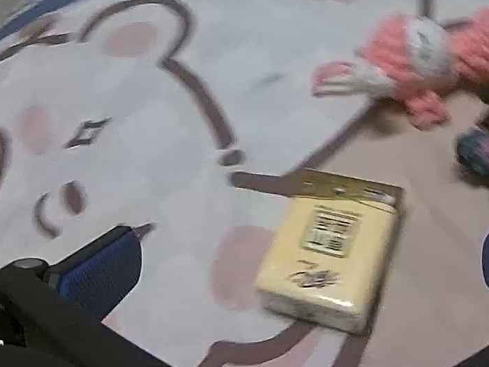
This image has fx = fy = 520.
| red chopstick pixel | Red chopstick not visible. |
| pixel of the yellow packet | (330,252) |
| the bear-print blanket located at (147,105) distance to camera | 353 millimetres. |
